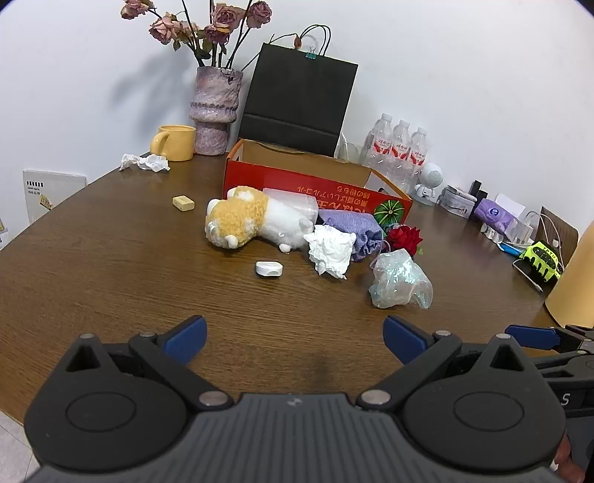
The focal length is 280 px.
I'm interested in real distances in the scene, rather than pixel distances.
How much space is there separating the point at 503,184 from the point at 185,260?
1.135 m

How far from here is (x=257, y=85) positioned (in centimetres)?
60.1

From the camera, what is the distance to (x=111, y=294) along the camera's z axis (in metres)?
0.213

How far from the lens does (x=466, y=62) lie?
63.4 centimetres

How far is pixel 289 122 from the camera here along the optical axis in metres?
0.652

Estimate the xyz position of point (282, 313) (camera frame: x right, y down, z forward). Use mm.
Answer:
(-13, 59, 254)

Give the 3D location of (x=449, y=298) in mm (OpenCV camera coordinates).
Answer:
(217, 70, 344)

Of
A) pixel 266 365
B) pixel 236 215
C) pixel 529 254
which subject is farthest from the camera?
pixel 529 254

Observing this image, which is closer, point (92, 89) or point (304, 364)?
point (304, 364)

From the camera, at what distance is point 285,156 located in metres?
0.627

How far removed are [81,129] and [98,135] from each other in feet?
0.289

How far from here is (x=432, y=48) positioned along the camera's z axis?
621mm

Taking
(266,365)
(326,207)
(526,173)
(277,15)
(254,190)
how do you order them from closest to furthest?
(266,365) → (254,190) → (326,207) → (277,15) → (526,173)

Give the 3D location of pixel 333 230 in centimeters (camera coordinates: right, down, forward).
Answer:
(4.7, -2.4, 34.7)

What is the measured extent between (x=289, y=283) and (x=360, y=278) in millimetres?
96

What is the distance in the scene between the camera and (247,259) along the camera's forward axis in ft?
1.036

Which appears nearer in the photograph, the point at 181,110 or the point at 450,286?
the point at 450,286

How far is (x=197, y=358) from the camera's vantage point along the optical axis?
188 mm

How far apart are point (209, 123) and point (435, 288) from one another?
24.87 inches

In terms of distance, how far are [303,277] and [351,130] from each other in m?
0.623

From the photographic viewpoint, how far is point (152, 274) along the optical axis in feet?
0.828

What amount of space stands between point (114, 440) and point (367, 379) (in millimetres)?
205

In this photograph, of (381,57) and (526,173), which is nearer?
(381,57)
